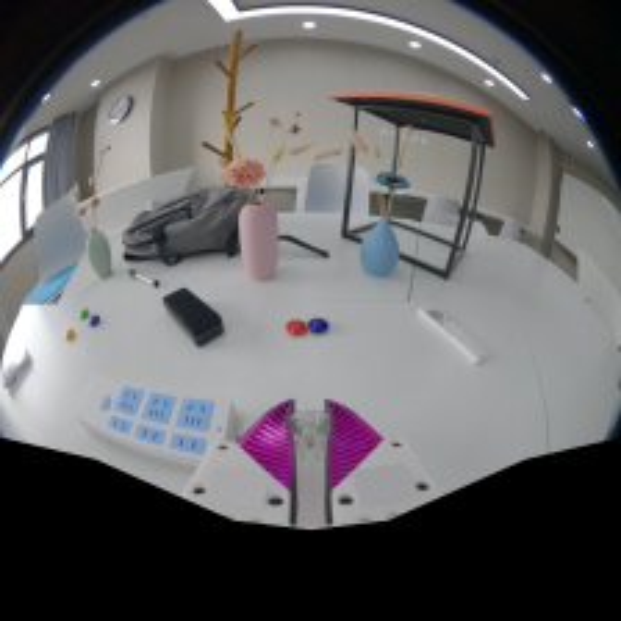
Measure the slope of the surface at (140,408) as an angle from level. 1 deg.
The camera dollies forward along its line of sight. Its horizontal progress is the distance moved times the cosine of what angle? 36 deg.
